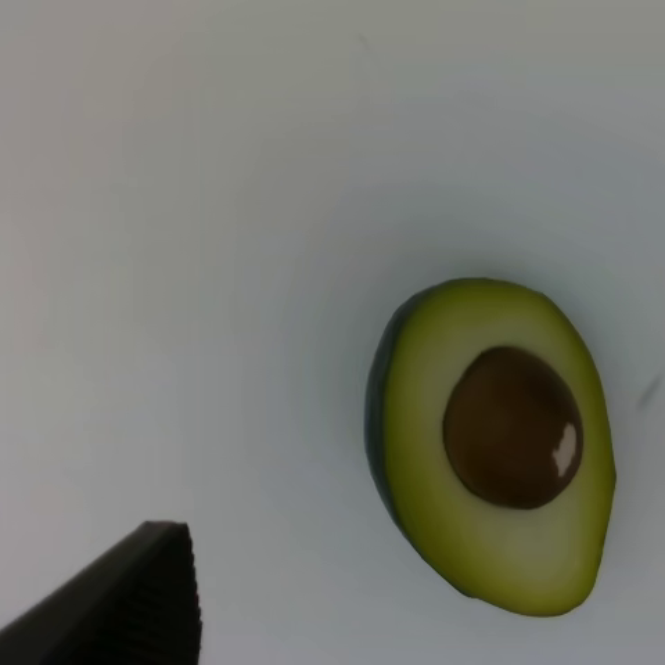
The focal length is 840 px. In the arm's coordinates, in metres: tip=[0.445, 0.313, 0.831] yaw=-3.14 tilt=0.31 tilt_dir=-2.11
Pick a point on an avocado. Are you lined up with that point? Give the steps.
Avocado: at (493, 444)
Where the gripper would land: (409, 427)
Gap right in the picture ≈ 0.019 m
Gap up in the picture ≈ -0.005 m
Picture right, in the arm's axes = (cos(yaw), sin(yaw)) = (cos(-3.14), sin(-3.14)) = (-1.000, -0.002)
Picture up, in the arm's axes = (-sin(yaw), cos(yaw)) = (0.002, -1.000)
Move = gap right × picture right + gap up × picture up = 0.019 × (-1.000, -0.002) + (-0.005) × (0.002, -1.000) = (-0.019, 0.005) m
New position = tip + move = (0.445, 0.313) + (-0.019, 0.005) = (0.426, 0.318) m
Distance to move = √((-0.019)² + 0.005²) = 0.01965 m
Lined up (within 0.02 m)? 0.01965 < 0.02, so yes
